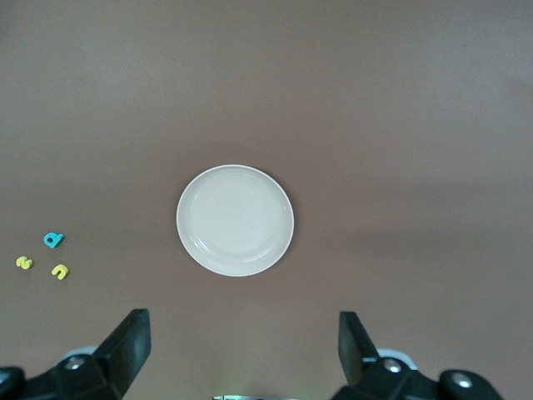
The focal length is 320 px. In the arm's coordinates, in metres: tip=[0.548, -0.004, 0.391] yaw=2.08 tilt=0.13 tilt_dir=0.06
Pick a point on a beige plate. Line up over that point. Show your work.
Beige plate: at (235, 220)
Spot straight below the gripper: (272, 184)
Error right in the image ≈ -0.067 m
Error up in the image ≈ -0.068 m
Image right, in the arm's axes = (cos(yaw), sin(yaw)) = (cos(2.08), sin(2.08)) = (-0.487, 0.873)
Image up, in the arm's axes = (-sin(yaw), cos(yaw)) = (-0.873, -0.487)
Move = error right * image right + error up * image up = -0.067 * (-0.487, 0.873) + (-0.068) * (-0.873, -0.487) = (0.092, -0.025) m
Goal = tip + move = (0.548, -0.004) + (0.092, -0.025) = (0.640, -0.029) m
Length of the move = sqrt(0.092^2 + (-0.025)^2) = 0.095 m
Lined up before the move (within 0.02 m)? 0.095 >= 0.02, so no
